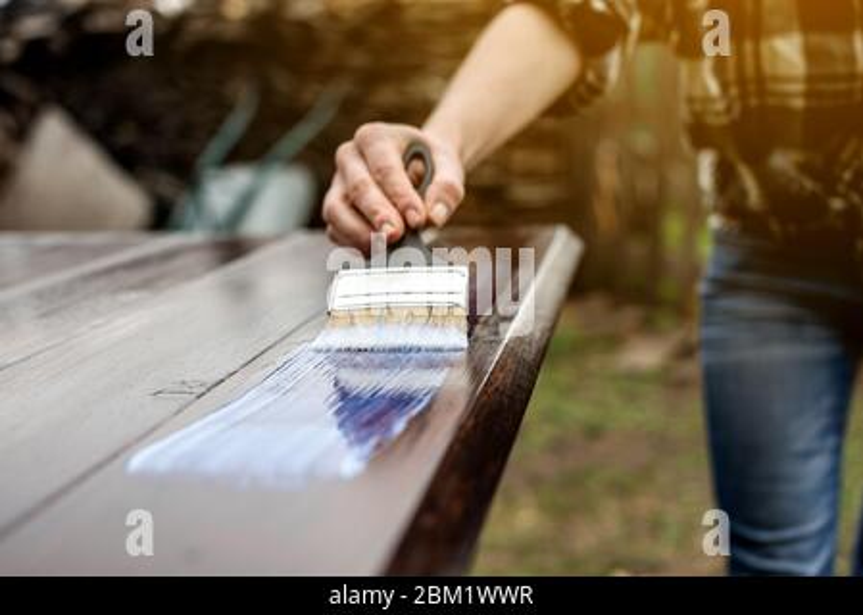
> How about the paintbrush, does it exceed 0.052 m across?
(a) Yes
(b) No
a
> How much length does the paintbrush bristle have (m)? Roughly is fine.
0.1 m
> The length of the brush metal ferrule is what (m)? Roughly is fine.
0.1 m
